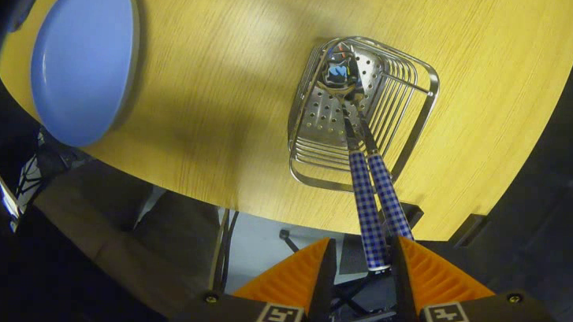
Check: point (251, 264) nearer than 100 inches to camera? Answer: yes
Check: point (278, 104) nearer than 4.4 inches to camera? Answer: no
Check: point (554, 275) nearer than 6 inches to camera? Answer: no
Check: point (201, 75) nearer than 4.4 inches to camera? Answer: no
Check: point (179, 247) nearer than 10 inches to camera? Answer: no
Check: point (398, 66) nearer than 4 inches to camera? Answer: no
